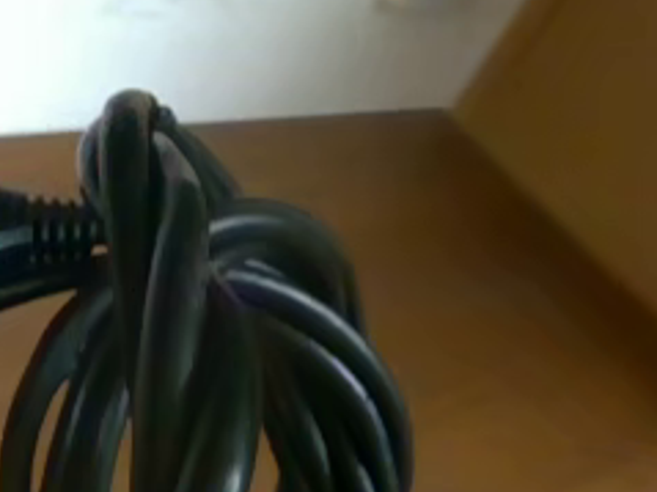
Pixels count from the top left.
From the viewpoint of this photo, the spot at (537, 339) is 82.1 centimeters away.
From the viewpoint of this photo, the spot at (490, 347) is 77.5 centimeters away.
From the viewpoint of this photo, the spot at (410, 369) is 70.2 centimeters away.
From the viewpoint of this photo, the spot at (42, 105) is 67.0 centimeters away.
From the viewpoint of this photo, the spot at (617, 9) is 95.9 centimeters away.
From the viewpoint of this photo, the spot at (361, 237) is 80.4 centimeters away.
